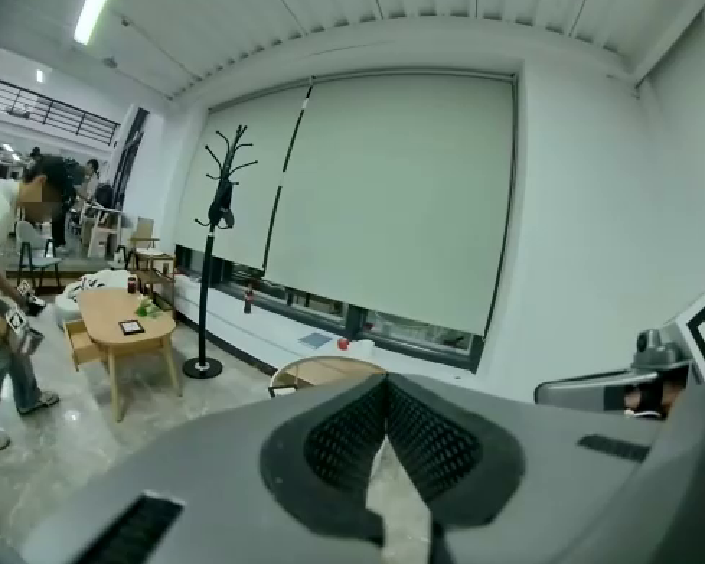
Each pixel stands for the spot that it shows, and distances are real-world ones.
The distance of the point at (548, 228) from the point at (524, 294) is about 0.4 m.
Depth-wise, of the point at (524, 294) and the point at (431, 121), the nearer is the point at (524, 294).
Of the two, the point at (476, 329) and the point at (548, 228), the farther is the point at (476, 329).
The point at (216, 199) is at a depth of 1.3 m.
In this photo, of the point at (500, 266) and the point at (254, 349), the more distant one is the point at (254, 349).
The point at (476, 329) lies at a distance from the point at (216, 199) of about 1.9 m.
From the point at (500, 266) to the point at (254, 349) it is 1.9 m.
